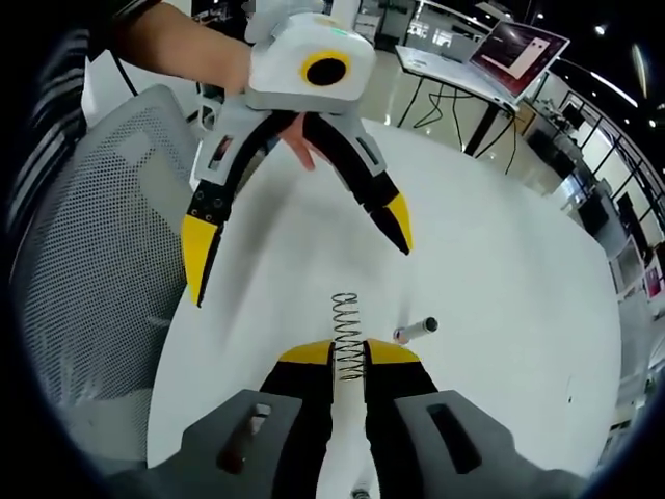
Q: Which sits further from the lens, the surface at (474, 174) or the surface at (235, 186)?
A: the surface at (474, 174)
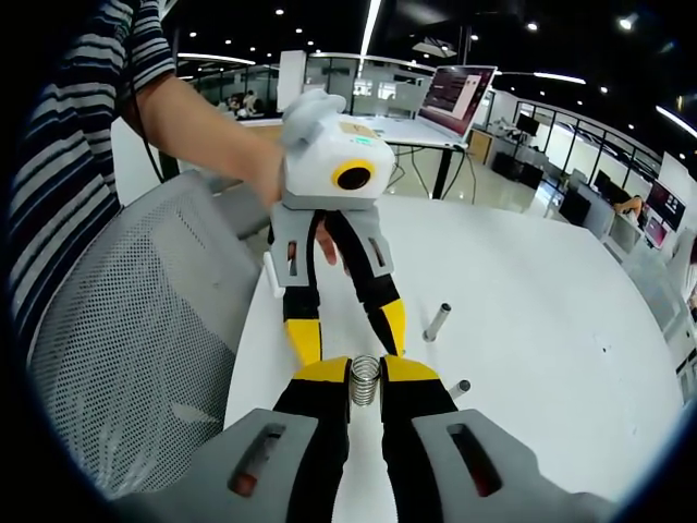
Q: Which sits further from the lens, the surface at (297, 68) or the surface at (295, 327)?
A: the surface at (297, 68)
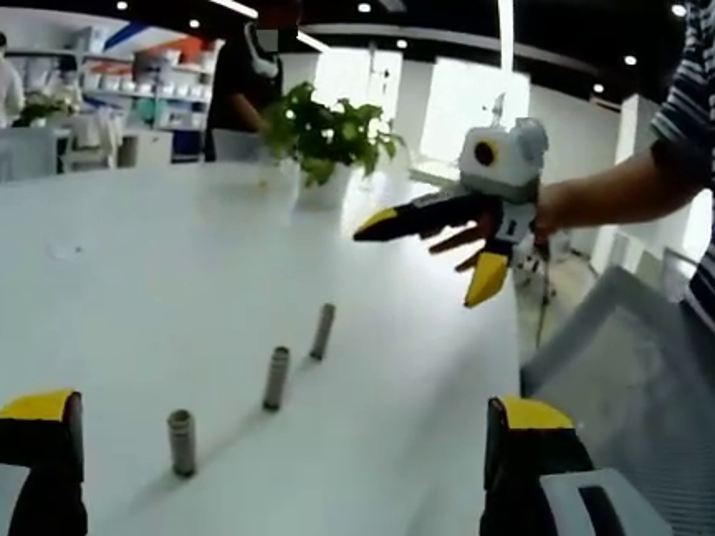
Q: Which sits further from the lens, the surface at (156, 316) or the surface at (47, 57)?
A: the surface at (47, 57)
